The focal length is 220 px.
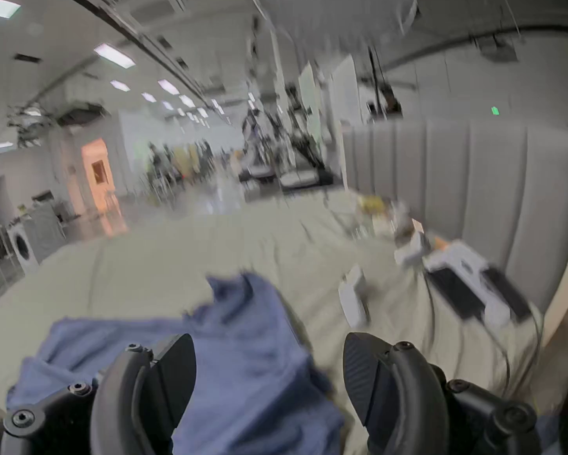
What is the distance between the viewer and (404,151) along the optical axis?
0.66 meters

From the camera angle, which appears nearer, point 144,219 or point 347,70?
point 347,70

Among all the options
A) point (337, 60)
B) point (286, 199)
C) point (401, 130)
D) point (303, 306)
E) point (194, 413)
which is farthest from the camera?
point (337, 60)

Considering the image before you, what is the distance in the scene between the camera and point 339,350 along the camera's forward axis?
306 millimetres

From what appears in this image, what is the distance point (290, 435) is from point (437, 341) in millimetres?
265

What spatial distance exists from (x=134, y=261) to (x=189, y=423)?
647 mm

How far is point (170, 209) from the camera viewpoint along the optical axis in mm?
3885

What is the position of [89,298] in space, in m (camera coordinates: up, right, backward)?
(-0.202, -0.571, -0.463)

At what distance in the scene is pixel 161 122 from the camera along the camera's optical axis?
6017 millimetres

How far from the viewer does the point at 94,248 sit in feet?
2.86

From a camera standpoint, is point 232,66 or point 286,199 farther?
point 232,66

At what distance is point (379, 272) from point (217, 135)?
286.28 inches

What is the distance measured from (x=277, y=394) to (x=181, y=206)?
4.26 m

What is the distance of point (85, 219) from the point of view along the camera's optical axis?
187.39 inches

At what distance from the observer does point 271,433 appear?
191 millimetres

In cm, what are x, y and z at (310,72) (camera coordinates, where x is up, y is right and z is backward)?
(277.2, 51.7, -336.2)

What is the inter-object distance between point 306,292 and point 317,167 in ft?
8.69

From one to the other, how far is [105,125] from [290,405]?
27.593ft

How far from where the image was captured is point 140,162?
6044 mm

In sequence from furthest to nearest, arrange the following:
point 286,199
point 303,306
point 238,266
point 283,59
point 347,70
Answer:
point 283,59
point 347,70
point 286,199
point 238,266
point 303,306

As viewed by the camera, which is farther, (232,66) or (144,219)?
(232,66)

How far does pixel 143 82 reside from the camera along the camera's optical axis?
5372 millimetres

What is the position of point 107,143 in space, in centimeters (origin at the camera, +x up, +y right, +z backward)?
(284.7, -566.2, -536.4)
